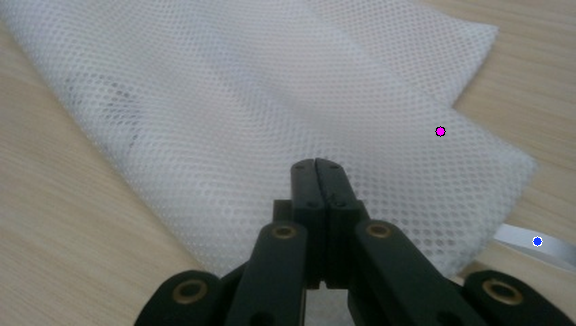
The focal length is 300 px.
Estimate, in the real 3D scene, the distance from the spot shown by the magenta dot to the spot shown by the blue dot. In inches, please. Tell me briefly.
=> Estimated: 2.8in.
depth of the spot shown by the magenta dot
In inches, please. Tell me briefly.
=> Estimated at 5.9in.
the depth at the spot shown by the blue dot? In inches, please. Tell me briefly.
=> Maybe 5.7in.
